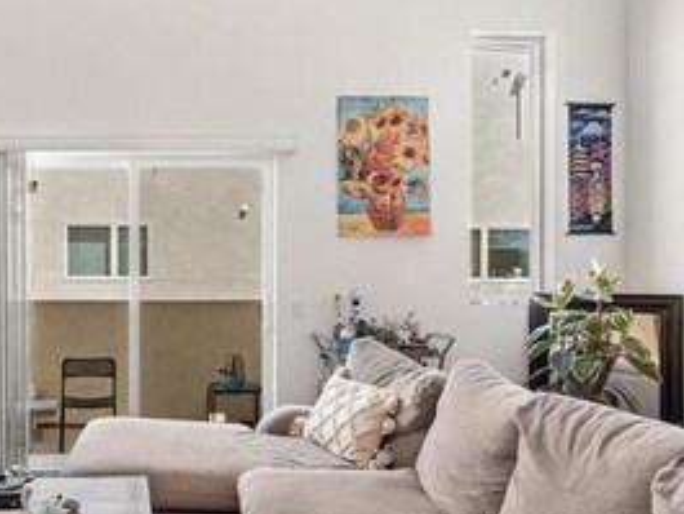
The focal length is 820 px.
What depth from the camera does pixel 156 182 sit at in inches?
202

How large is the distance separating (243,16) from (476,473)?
3.40 metres

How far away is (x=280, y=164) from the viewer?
520 cm

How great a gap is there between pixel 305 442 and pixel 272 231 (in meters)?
1.85

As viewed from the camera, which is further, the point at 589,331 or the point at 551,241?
the point at 551,241

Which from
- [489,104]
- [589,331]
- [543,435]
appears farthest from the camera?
[489,104]

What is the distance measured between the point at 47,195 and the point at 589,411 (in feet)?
12.3

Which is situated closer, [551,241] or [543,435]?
[543,435]

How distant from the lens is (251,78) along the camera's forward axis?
5.12 meters

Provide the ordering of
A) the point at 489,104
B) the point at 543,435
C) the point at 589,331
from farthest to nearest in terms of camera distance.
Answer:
1. the point at 489,104
2. the point at 589,331
3. the point at 543,435

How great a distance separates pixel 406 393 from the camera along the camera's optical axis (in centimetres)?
347

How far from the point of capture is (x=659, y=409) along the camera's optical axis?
535cm

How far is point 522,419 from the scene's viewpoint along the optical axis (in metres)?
2.52

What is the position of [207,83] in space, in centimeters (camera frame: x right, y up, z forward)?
(-85, 108, 504)

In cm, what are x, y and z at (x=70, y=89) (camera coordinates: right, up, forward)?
(-167, 104, 482)

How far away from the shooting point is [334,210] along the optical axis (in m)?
5.27

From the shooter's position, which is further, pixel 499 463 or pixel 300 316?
pixel 300 316

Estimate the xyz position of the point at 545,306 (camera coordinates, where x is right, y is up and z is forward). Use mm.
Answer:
(1158, -294, 5304)

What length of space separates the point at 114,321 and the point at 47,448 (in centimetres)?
96

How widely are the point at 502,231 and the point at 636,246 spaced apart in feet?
2.66

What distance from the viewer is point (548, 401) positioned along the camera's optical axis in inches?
99.4

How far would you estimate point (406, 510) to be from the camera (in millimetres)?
2793

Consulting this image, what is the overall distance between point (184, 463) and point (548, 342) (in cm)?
251
